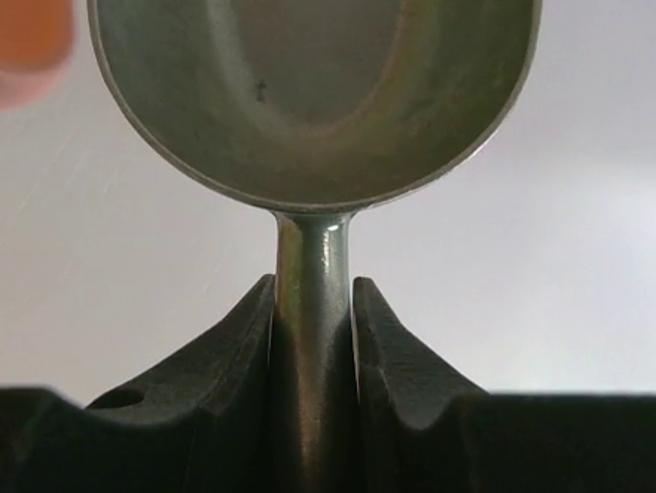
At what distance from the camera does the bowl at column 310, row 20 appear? 13.5 centimetres.
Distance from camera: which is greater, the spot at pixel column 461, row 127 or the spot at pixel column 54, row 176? The spot at pixel column 54, row 176.
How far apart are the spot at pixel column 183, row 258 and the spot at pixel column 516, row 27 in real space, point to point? 38.5 centimetres.
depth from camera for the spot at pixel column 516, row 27 11.1 centimetres.
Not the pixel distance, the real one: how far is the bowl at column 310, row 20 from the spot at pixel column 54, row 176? 36.6 centimetres.
